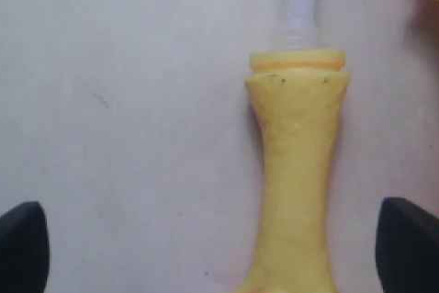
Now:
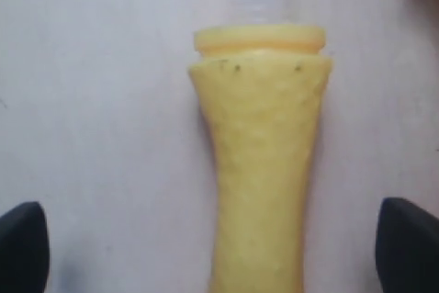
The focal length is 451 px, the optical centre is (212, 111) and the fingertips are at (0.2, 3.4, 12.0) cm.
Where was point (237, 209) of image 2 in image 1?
[279, 181]
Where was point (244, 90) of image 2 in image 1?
[287, 96]
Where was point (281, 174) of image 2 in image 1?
[311, 156]
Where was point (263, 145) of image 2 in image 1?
[299, 135]
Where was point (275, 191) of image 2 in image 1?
[307, 168]
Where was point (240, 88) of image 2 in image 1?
[284, 95]
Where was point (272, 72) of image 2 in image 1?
[307, 83]
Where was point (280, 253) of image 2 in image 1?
[310, 212]
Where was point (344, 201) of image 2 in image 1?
[357, 181]
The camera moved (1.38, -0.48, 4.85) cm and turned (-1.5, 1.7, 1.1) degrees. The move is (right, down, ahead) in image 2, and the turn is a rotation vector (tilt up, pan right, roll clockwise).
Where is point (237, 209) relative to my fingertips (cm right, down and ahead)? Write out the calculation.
Match in image 1: (279, 181)
Lens distortion: small
With the camera's turn undone = (279, 181) rotated by (1.5, -1.7, -1.1) degrees = (266, 168)
Parallax in y = 168 - 209 = -41 px
Pixels from centre = 168 - 111 = 57 px
Depth = (focal length × move down - pixels from centre × move ahead) / parallax = (451 × (-0.48) - 57 × 4.85) / (-41) = (-216.48 - 276.45) / (-41) = -492.93 / (-41) = 12.0 cm
Right of the camera = (x - centre x) × depth / focal length = (237 - 212) × 12.0 / 451 = 0.7 cm
Down from the camera = (y - centre y) × depth / focal length = (209 - 111) × 12.0 / 451 = 2.6 cm
From the fingertips = (right, down, depth) - fingertips = (0.7, 2.6, 12.0) - (0.2, 3.4, 12.0) = (0.5, -0.8, 0.0) cm
Would the fingertips close on that exact spot? yes
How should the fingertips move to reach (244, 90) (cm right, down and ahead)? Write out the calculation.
Match in image 1: (287, 96)
Lens distortion: small
With the camera's turn undone = (287, 96) rotated by (1.5, -1.7, -1.1) degrees = (273, 83)
Parallax in x = 273 - 244 = 29 px
Pixels from centre = 273 - 212 = 61 px
Depth = (focal length × move right - pixels from centre × move ahead) / parallax = (451 × 1.38 - 61 × 4.85) / 29 = (622.38 - 295.85) / 29 = 326.53 / 29 = 11.3 cm
Right of the camera = (x - centre x) × depth / focal length = (244 - 212) × 11.3 / 451 = 0.8 cm
Down from the camera = (y - centre y) × depth / focal length = (90 - 111) × 11.3 / 451 = -0.5 cm
From the fingertips = (right, down, depth) - fingertips = (0.8, -0.5, 11.3) - (0.2, 3.4, 12.0) = (0.6, -3.9, -0.7) cm
Would the fingertips close on that exact spot? no
